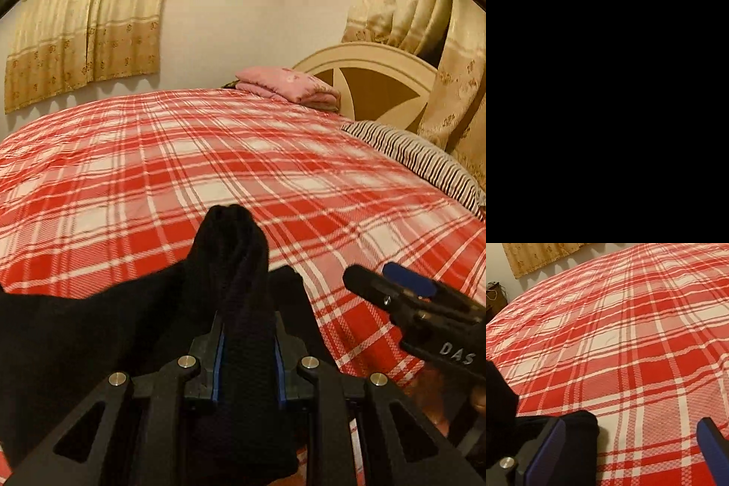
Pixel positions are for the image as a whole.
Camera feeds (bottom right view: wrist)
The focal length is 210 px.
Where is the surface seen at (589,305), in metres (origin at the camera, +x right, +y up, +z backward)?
(-0.043, 0.141, -0.484)

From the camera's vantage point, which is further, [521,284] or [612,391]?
[521,284]

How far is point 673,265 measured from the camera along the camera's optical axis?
519mm

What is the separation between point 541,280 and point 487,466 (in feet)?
8.479

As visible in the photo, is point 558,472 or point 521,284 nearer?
point 558,472

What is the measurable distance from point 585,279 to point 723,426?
2.575 ft

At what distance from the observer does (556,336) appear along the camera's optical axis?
0.414m

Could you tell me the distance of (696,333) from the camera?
0.785ft

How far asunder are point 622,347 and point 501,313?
1.057 metres

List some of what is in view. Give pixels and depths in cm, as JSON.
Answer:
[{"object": "bedspread", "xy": [704, 337], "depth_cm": 22.6}, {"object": "pants", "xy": [567, 473], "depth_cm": 14.3}]

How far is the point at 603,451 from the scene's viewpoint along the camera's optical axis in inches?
6.71

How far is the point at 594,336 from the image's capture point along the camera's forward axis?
1.113 ft

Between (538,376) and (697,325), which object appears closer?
(697,325)

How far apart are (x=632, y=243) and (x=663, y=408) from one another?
7.423 ft

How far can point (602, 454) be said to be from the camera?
0.554 ft

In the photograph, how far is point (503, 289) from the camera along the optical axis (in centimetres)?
242.9

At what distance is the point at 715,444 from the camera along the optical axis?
3.25 inches

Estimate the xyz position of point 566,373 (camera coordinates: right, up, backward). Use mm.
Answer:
(-56, -12, -285)
